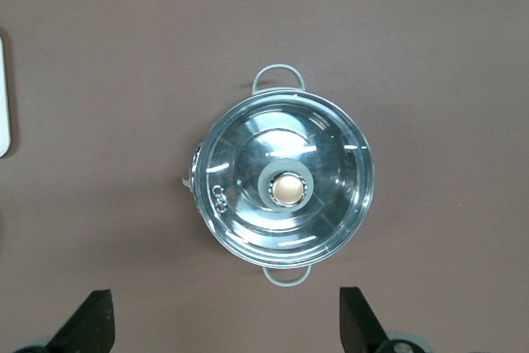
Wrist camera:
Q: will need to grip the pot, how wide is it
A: 24.3 centimetres
